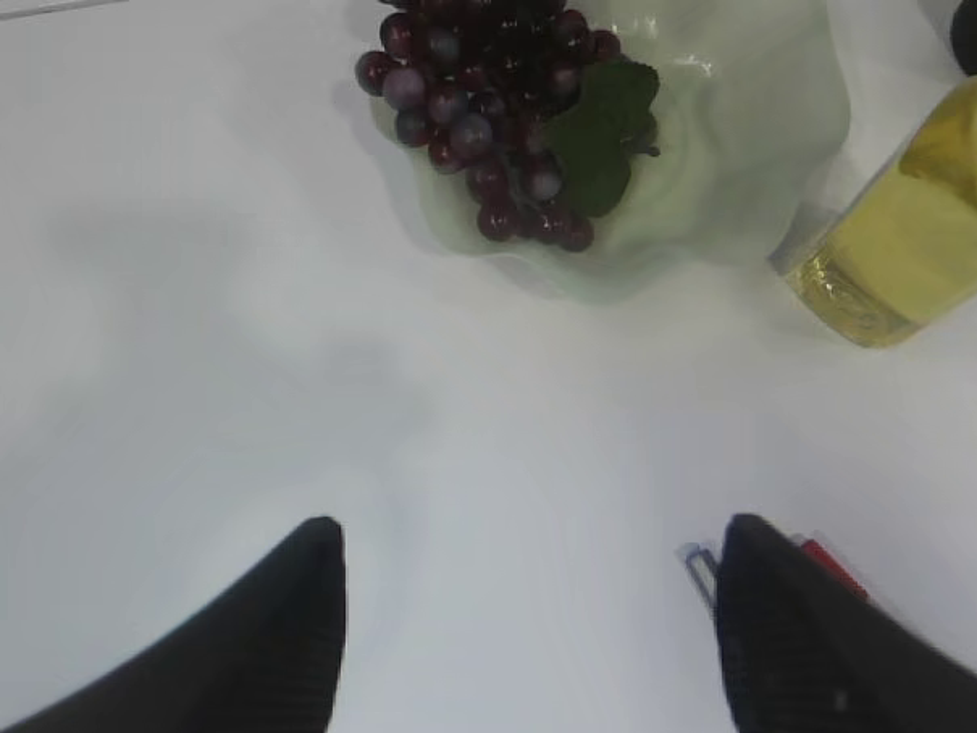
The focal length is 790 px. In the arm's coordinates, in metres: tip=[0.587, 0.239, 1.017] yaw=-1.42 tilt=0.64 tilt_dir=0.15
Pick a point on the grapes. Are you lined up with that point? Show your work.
Grapes: at (485, 99)
Going straight down, the gripper lands at: (525, 578)
Offset right in the image ≈ -0.020 m
Offset up in the image ≈ 0.208 m
Image right, in the arm's axes = (cos(yaw), sin(yaw)) = (cos(-1.42), sin(-1.42)) = (0.150, -0.989)
Image up, in the arm's axes = (-sin(yaw), cos(yaw)) = (0.989, 0.150)
Move = offset right × image right + offset up × image up = -0.020 × (0.150, -0.989) + 0.208 × (0.989, 0.150) = (0.203, 0.051) m
Target = tip + move = (0.587, 0.239) + (0.203, 0.051) = (0.790, 0.290) m
Distance to move = √(0.203² + 0.051²) = 0.209 m
Lined up (within 0.02 m)? 0.209 ≥ 0.02, so no
